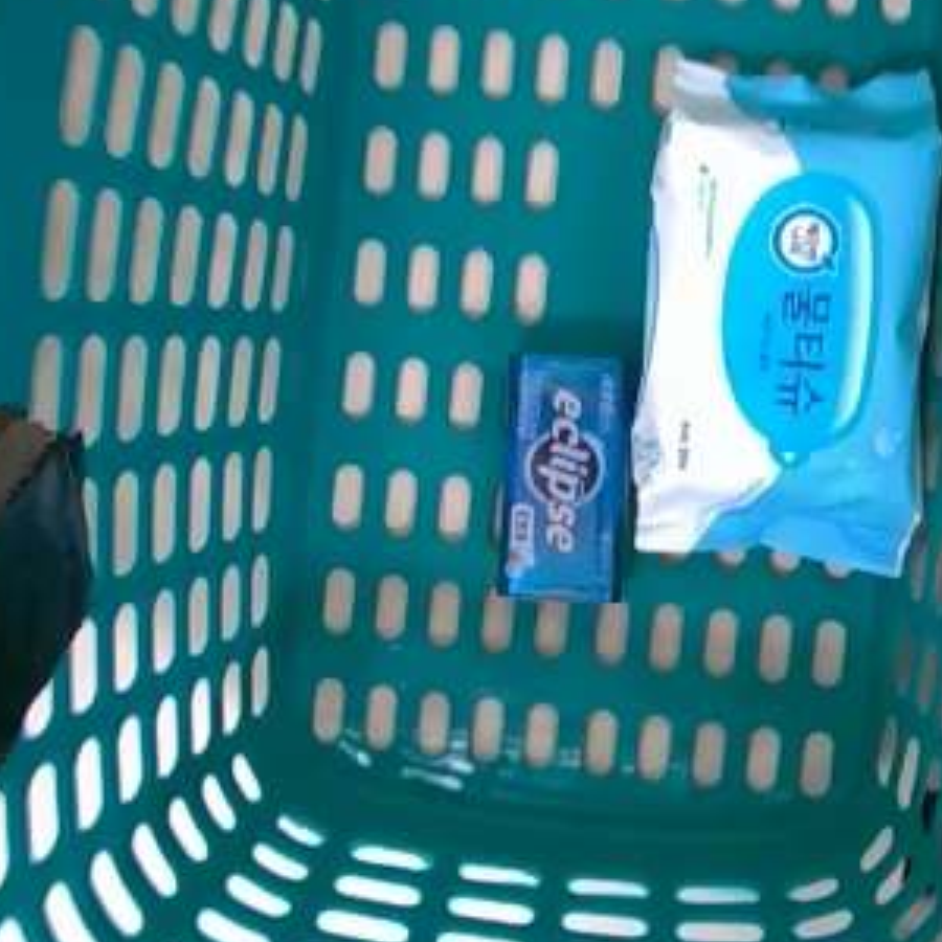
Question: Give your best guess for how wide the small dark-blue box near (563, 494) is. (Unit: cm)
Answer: 3.7 cm

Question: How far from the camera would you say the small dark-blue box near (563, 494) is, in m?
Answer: 0.381 m

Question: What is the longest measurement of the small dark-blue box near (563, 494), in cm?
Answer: 7.5 cm

